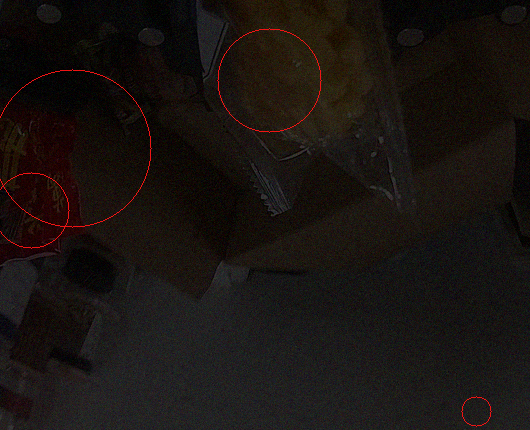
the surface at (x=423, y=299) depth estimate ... 51 centimeters
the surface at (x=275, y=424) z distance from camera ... 37 centimeters
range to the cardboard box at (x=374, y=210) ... 22 centimeters
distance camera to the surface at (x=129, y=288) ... 44 centimeters
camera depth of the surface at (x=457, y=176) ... 20 centimeters
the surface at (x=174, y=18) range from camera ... 7 centimeters
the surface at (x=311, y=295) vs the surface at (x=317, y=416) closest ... The surface at (x=317, y=416)
